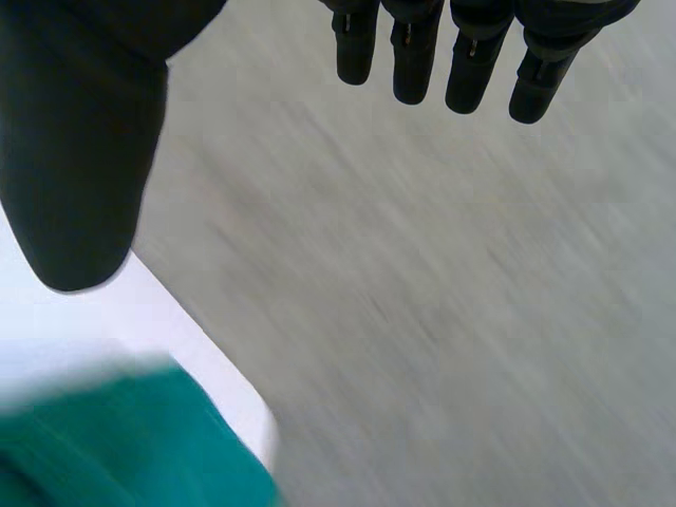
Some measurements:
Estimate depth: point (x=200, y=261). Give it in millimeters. 571 mm
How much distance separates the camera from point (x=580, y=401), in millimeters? 626 mm
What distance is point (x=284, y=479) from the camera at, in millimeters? 616 mm
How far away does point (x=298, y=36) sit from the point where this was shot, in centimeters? 54.2 cm
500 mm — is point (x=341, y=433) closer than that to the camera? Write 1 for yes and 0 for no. 0
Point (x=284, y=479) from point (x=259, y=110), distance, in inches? 20.9 in
